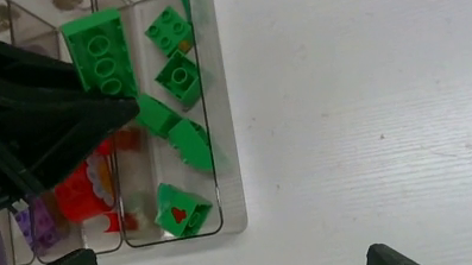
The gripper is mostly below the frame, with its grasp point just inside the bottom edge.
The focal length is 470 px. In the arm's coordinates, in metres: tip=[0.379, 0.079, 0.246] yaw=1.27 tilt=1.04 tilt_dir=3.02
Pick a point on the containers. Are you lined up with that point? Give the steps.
Containers: pixel (216, 109)
Where the gripper would land if lowered vertically: (330, 259)
Gap right in the image ≈ -0.078 m
Gap up in the image ≈ 0.118 m
Image right, in the arm's axes = (cos(yaw), sin(yaw)) = (cos(1.27), sin(1.27)) = (0.296, 0.955)
Image up, in the arm's axes = (-sin(yaw), cos(yaw)) = (-0.955, 0.296)
Move = gap right × image right + gap up × image up = -0.078 × (0.296, 0.955) + 0.118 × (-0.955, 0.296) = (-0.136, -0.040) m
New position = tip + move = (0.379, 0.079) + (-0.136, -0.040) = (0.243, 0.039) m
Distance to move = √((-0.136)² + (-0.040)²) = 0.142 m
Lined up (within 0.02 m)? 0.142 ≥ 0.02, so no
